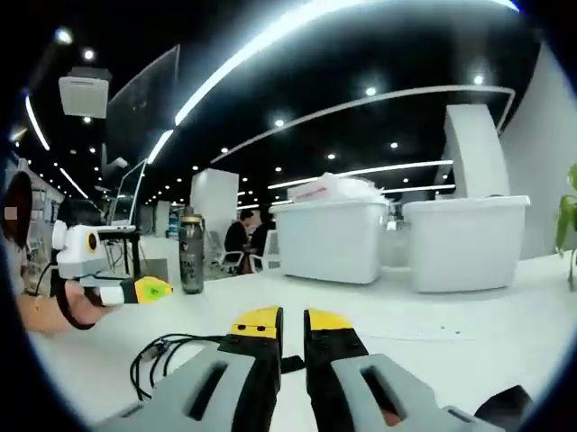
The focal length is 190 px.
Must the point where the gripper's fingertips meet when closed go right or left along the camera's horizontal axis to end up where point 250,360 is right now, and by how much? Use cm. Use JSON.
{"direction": "left", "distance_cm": 2.9}

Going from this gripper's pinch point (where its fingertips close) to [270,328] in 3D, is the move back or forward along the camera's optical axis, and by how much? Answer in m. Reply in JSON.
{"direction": "back", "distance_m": 0.050}

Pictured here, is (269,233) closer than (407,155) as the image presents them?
Yes

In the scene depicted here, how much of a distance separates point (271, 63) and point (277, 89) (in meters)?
0.54

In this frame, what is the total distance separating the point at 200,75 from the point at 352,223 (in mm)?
2691

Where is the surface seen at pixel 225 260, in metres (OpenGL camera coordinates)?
(-1.176, -0.717, -2.858)

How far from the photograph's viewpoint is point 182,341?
20.6 centimetres

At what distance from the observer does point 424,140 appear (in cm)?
335.5

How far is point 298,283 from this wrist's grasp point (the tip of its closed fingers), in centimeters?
52.4

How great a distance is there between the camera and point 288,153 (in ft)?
15.04

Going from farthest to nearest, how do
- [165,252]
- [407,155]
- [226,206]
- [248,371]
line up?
[226,206] > [407,155] > [165,252] > [248,371]

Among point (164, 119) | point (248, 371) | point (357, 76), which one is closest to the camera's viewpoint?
point (248, 371)

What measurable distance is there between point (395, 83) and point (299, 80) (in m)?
1.40

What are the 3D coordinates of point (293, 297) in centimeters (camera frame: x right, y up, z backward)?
(-1.5, -22.1, -48.3)

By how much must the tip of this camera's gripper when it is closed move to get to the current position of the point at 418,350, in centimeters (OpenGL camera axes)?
(16.4, -14.2, -5.7)

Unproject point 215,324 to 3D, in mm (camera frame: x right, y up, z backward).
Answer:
(-161, -208, -297)

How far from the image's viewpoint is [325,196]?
63.6 cm

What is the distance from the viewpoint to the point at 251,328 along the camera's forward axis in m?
0.08

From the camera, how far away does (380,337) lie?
0.811 feet

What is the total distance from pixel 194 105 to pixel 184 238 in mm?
2523

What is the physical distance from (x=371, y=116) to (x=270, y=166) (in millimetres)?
3179

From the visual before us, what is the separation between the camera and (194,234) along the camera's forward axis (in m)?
0.47

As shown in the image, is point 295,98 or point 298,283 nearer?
point 298,283

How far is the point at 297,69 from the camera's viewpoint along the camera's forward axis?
6.659 ft

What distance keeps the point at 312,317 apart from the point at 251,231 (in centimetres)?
309.5

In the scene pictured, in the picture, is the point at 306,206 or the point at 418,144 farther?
the point at 418,144

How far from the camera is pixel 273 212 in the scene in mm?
746
